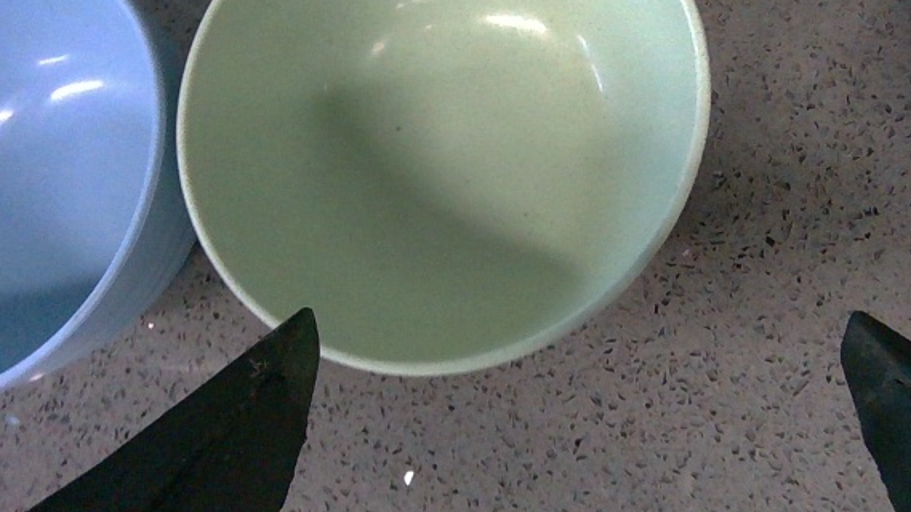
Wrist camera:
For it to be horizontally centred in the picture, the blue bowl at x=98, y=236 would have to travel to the right.
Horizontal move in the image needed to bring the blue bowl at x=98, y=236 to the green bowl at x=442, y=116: right.
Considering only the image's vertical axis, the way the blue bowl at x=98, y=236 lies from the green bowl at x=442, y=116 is down.
